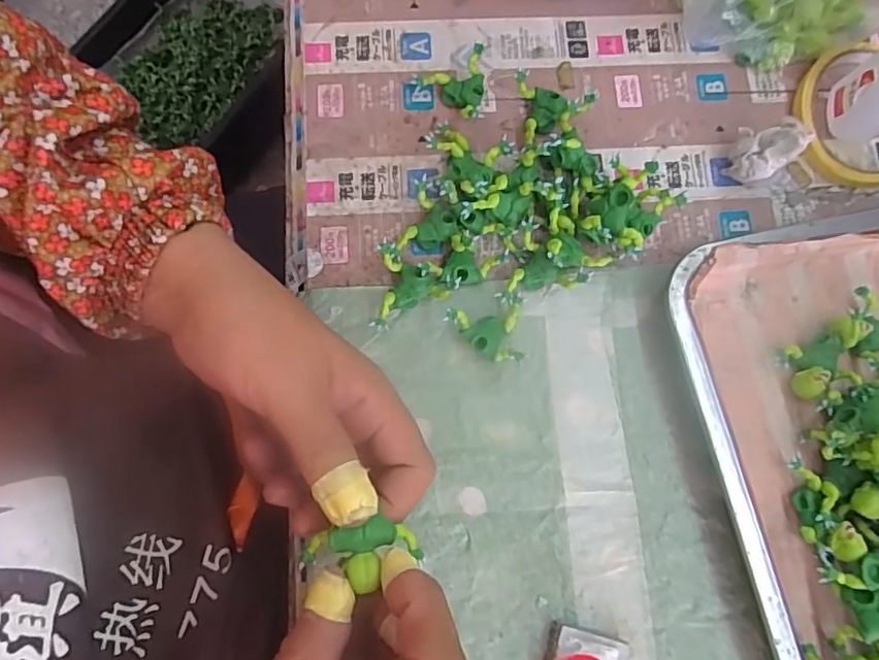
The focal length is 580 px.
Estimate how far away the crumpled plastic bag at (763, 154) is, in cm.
34.5
